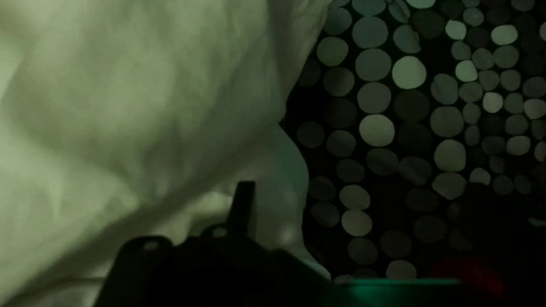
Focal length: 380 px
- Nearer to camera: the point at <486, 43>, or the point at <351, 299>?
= point at <351, 299>
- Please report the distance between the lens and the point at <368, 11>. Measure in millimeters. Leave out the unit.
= 516
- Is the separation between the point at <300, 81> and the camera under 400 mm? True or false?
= false
